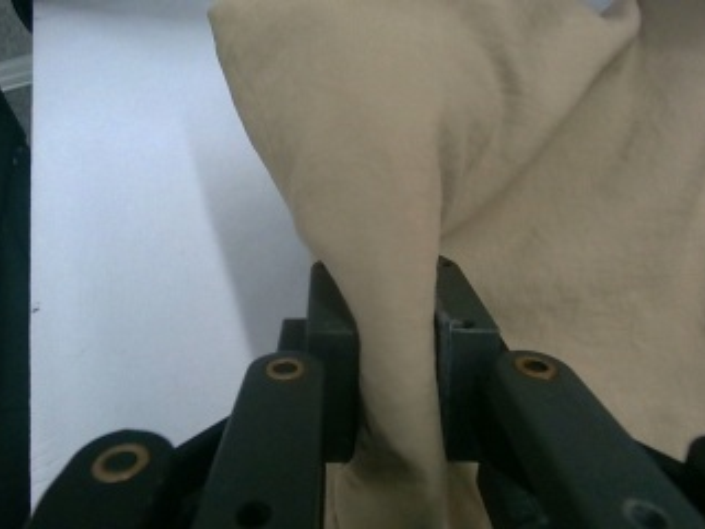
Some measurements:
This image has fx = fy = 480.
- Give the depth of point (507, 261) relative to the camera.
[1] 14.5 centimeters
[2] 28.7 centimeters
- [1] 14.5 centimeters
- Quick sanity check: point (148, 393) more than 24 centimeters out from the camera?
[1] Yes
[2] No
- [2] No
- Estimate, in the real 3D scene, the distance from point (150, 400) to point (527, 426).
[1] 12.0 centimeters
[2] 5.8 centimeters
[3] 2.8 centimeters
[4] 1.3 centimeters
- [1] 12.0 centimeters
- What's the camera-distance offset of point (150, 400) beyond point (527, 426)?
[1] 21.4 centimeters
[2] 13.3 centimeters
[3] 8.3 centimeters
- [3] 8.3 centimeters
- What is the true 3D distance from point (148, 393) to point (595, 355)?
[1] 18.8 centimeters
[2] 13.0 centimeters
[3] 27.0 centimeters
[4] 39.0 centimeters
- [2] 13.0 centimeters
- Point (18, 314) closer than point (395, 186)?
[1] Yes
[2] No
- [2] No
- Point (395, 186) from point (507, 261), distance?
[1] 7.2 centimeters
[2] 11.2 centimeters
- [1] 7.2 centimeters
